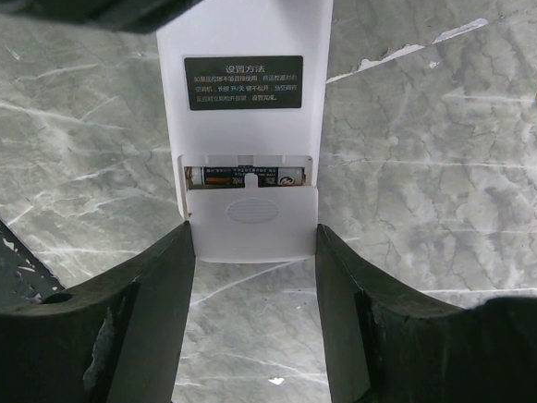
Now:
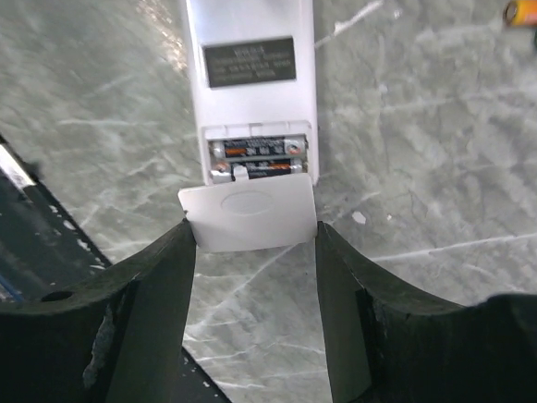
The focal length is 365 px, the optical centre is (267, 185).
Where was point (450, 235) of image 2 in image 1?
[414, 283]
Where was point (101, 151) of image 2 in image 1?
[41, 147]
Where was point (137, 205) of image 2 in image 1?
[83, 213]
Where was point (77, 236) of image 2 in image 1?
[1, 234]
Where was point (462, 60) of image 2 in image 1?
[482, 128]
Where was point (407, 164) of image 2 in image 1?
[394, 217]
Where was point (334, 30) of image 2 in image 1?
[359, 67]
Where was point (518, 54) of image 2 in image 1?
[536, 134]
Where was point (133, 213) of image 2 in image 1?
[77, 220]
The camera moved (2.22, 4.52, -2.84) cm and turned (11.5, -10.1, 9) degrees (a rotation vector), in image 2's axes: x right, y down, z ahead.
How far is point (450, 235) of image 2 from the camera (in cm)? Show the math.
Match in image 1: (414, 283)
Lens distortion: small
With the camera's turn undone = (414, 283) rotated by (-11.5, 10.1, -9) degrees = (534, 347)
Disparity in y = 347 - 235 = 112 px
Pixels from centre = 347 - 185 = 162 px
Depth = (focal length × move down - pixels from centre × move ahead) / disparity = (365 × 4.52 - 162 × (-2.84)) / 112 = (1649.8 - (-460.08)) / 112 = 2109.88 / 112 = 18.8 cm
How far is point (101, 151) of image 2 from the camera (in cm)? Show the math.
Match in image 1: (41, 147)
Lens distortion: small
With the camera's turn undone = (41, 147) rotated by (-11.5, 10.1, -9) degrees = (123, 249)
Disparity in y = 249 - 151 = 98 px
Pixels from centre = 249 - 185 = 64 px
Depth = (focal length × move down - pixels from centre × move ahead) / disparity = (365 × 4.52 - 64 × (-2.84)) / 98 = (1649.8 - (-181.76)) / 98 = 1831.56 / 98 = 18.7 cm
